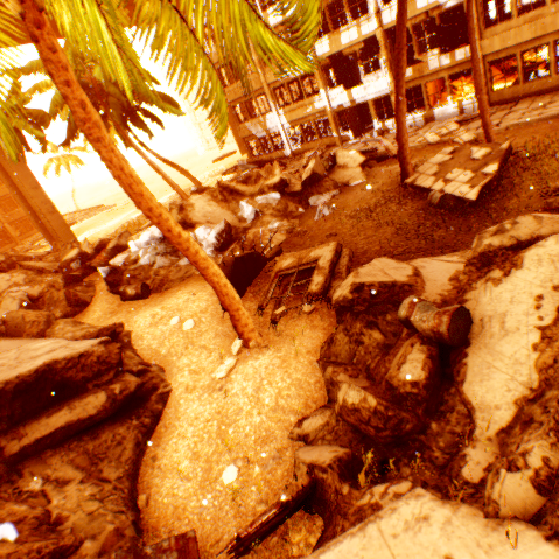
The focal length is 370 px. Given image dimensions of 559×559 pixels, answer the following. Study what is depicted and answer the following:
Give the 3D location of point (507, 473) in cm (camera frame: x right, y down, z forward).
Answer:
(196, 166, 310)

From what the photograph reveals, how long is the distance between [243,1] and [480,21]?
20960 millimetres

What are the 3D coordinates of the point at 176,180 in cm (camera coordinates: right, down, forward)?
(-1385, -1348, 5170)

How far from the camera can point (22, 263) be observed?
16031 mm

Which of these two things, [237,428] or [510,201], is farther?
[510,201]

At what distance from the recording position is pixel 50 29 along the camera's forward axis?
390cm

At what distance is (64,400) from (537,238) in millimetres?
7850

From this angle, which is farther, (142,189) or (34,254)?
(34,254)

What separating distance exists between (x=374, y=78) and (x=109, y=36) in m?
24.4

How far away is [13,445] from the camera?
19.1 ft

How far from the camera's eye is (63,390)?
6.63 meters

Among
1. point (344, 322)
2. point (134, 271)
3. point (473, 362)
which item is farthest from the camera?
point (134, 271)

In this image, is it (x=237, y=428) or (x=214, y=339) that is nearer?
(x=237, y=428)

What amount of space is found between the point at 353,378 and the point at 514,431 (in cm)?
255

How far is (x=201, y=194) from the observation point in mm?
17160

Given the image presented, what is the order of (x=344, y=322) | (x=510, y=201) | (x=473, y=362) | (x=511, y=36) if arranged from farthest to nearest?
(x=511, y=36) → (x=510, y=201) → (x=344, y=322) → (x=473, y=362)

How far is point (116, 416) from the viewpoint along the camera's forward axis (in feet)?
22.2

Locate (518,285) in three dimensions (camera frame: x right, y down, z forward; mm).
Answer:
(3059, 77, 4599)

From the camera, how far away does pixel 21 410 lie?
6157 millimetres

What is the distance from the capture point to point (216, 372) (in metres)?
7.39

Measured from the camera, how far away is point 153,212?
5.33 metres

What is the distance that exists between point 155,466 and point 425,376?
4497 mm

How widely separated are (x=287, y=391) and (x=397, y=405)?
7.24 feet
